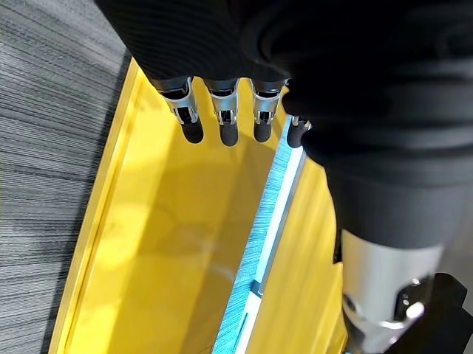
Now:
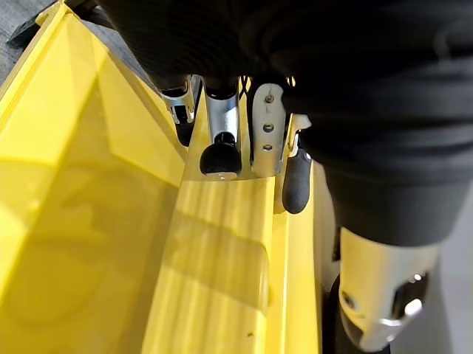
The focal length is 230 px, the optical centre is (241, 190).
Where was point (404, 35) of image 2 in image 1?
on the gripper
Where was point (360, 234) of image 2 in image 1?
on the gripper
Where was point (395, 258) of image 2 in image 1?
on the gripper
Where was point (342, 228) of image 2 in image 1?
on the gripper
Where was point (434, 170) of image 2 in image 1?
on the gripper
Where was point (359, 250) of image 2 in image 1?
on the gripper
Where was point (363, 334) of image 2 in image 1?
on the gripper
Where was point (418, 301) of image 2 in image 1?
on the gripper
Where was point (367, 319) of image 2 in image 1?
on the gripper
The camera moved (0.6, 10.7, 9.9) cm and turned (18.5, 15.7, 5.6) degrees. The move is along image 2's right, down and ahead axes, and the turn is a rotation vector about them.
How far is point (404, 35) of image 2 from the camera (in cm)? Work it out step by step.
In image 1: it moves with the camera, so can't triangulate
Estimated depth ≈ 4.0 cm
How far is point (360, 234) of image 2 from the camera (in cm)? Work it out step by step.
In image 1: it moves with the camera, so can't triangulate
Estimated depth ≈ 6.5 cm
